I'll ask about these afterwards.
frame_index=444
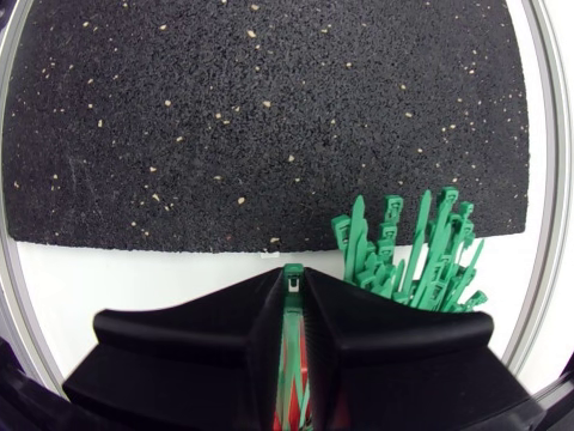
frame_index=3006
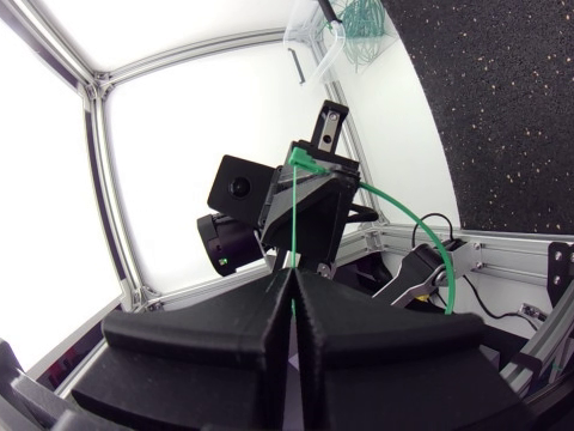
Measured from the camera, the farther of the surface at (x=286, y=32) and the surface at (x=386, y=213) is the surface at (x=386, y=213).
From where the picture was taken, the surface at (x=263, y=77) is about 782 mm away.
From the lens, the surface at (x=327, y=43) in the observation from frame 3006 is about 751 mm away.
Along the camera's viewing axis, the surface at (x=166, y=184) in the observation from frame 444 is 184 mm out.
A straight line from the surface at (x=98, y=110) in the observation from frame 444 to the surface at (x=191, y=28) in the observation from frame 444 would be 97 mm long.
